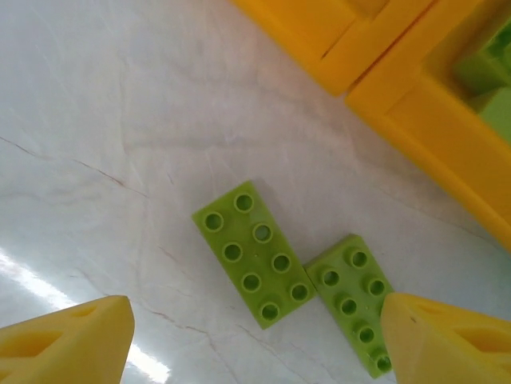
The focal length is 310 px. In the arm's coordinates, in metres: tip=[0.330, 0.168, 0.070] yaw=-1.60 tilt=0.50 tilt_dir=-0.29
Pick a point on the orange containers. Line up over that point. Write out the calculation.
Orange containers: pixel (415, 103)
Where the gripper would land: (240, 272)
Error right in the image ≈ 0.064 m
Error up in the image ≈ 0.069 m
Image right, in the arm's axes = (cos(yaw), sin(yaw)) = (cos(-1.60), sin(-1.60)) = (-0.029, -1.000)
Image up, in the arm's axes = (-sin(yaw), cos(yaw)) = (1.000, -0.029)
Move = error right × image right + error up × image up = 0.064 × (-0.029, -1.000) + 0.069 × (1.000, -0.029) = (0.067, -0.066) m
Target = tip + move = (0.330, 0.168) + (0.067, -0.066) = (0.397, 0.102) m
Length of the move = √(0.067² + (-0.066)²) = 0.094 m
Already lined up (within 0.02 m)? 0.094 ≥ 0.02, so no
